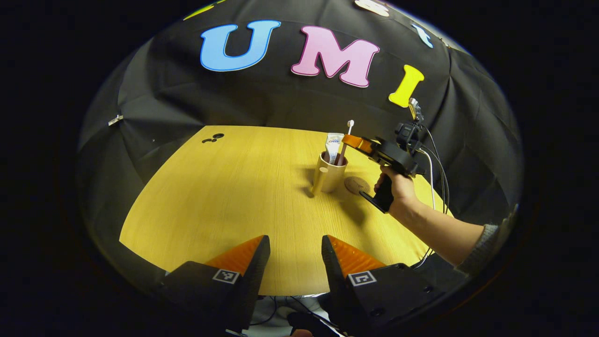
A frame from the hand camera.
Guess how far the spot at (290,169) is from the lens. roughly 474 millimetres
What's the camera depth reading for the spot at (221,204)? roughly 319 millimetres
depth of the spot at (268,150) roughly 538 millimetres
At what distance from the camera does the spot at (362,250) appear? roughly 273 millimetres
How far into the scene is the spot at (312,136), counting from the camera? roughly 695 millimetres
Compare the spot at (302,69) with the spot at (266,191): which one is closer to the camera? the spot at (266,191)
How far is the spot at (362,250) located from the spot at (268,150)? roughly 468 millimetres
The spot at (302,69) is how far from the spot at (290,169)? roughly 456 millimetres
